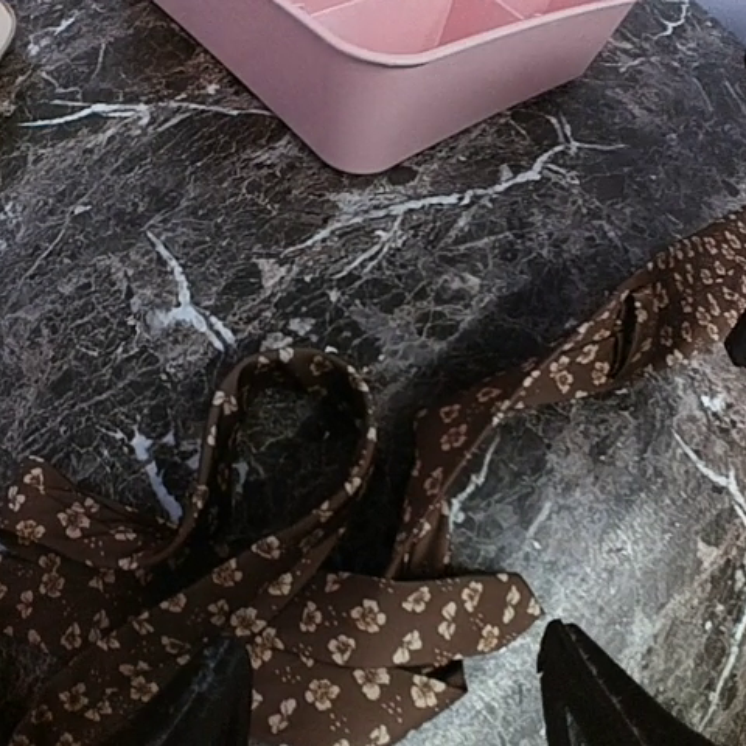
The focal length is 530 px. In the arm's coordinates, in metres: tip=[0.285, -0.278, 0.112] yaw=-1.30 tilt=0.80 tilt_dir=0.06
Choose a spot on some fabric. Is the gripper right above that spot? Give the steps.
Fabric: at (115, 591)
Where the gripper would land: (349, 621)
Offset right in the image ≈ -0.085 m
Offset up in the image ≈ 0.005 m
Image right, in the arm's axes = (cos(yaw), sin(yaw)) = (cos(-1.30), sin(-1.30)) = (0.267, -0.964)
Image up, in the arm's axes = (-sin(yaw), cos(yaw)) = (0.964, 0.267)
Move = offset right * image right + offset up * image up = -0.085 * (0.267, -0.964) + 0.005 * (0.964, 0.267) = (-0.018, 0.083) m
New position = tip + move = (0.285, -0.278) + (-0.018, 0.083) = (0.267, -0.195) m
Distance to move = sqrt((-0.018)^2 + 0.083^2) = 0.085 m
Lined up (within 0.02 m)? 0.085 >= 0.02, so no
